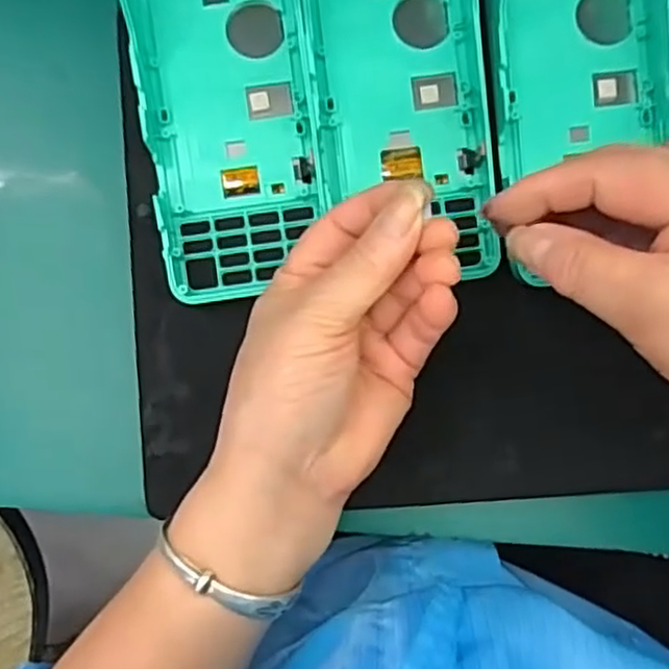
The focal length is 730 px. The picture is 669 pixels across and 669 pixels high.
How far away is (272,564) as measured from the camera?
260 millimetres

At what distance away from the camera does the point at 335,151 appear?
1.126ft

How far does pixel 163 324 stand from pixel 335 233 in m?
0.10

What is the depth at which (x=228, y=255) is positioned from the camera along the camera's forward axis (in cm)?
34.2

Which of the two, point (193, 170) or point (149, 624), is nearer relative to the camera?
point (149, 624)

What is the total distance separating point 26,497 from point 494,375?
290mm

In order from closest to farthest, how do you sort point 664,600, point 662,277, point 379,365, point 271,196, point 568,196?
1. point 662,277
2. point 568,196
3. point 379,365
4. point 271,196
5. point 664,600

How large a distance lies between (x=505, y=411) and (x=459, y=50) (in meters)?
0.17

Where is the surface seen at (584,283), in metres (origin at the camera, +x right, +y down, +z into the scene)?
(0.082, -0.016, 0.240)

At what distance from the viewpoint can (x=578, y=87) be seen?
1.145 feet

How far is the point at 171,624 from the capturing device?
0.26 meters

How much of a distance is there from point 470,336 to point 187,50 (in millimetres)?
184

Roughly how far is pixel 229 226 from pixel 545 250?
15.2 centimetres

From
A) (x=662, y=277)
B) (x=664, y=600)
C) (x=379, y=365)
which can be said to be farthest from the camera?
(x=664, y=600)

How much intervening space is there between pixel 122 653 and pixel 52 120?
46.8 centimetres

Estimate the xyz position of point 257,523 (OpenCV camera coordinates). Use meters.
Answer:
(-0.028, 0.069, 0.256)

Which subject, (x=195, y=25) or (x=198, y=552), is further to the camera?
(x=195, y=25)

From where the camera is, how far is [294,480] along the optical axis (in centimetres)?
25.9

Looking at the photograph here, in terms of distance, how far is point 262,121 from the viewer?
0.35 meters

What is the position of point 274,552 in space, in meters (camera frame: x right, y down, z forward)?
(-0.022, 0.080, 0.260)

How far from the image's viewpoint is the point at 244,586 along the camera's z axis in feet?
0.85

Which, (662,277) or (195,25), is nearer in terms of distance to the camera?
(662,277)

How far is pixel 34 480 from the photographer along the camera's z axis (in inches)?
17.85
